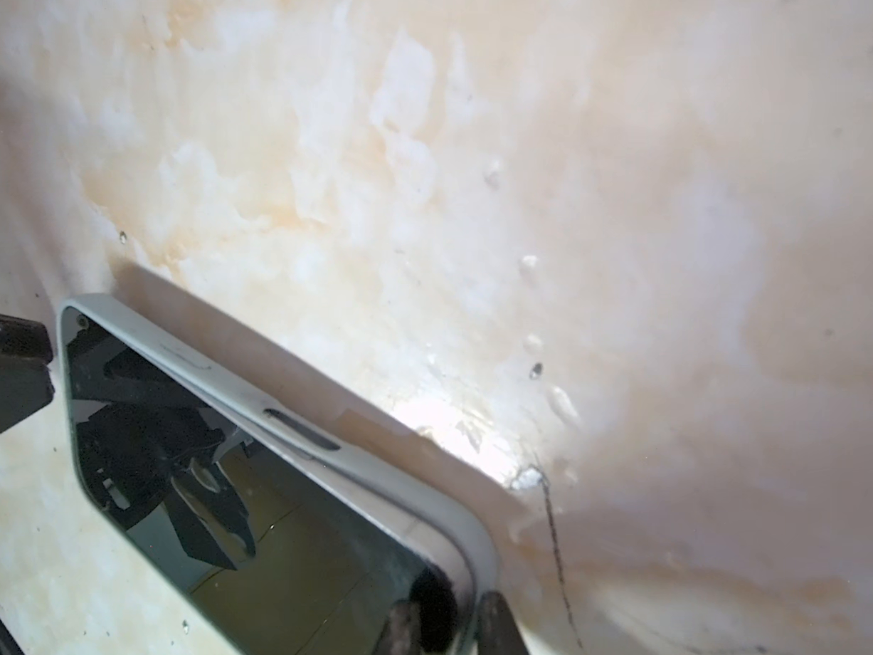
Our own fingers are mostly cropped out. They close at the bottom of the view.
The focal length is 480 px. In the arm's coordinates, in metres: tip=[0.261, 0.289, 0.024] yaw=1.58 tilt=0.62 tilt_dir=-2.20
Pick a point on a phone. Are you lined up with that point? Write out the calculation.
Phone: pixel (288, 531)
Where the gripper would land, going straight down: (441, 619)
Error right in the picture: about -0.046 m
Error up in the picture: about 0.005 m
Picture right, in the arm's axes = (cos(yaw), sin(yaw)) = (cos(1.58), sin(1.58)) = (-0.009, 1.000)
Picture up, in the arm's axes = (-sin(yaw), cos(yaw)) = (-1.000, -0.009)
Move = error right * picture right + error up * picture up = -0.046 * (-0.009, 1.000) + 0.005 * (-1.000, -0.009) = (-0.005, -0.046) m
Goal = tip + move = (0.261, 0.289) + (-0.005, -0.046) = (0.256, 0.243) m
Length of the move = sqrt((-0.005)^2 + (-0.046)^2) = 0.046 m
Lined up (within 0.02 m)? 0.046 >= 0.02, so no
